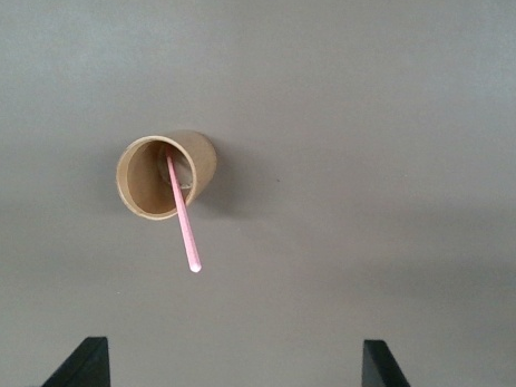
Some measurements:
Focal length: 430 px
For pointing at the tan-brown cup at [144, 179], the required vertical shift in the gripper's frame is up.
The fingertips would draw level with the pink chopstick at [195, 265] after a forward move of 19.9cm.
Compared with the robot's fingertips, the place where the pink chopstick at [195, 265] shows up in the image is higher.
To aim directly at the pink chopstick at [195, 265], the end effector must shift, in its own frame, down.
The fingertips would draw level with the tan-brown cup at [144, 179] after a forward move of 31.6cm.
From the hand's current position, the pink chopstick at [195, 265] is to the left.
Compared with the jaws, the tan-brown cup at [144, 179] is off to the left.
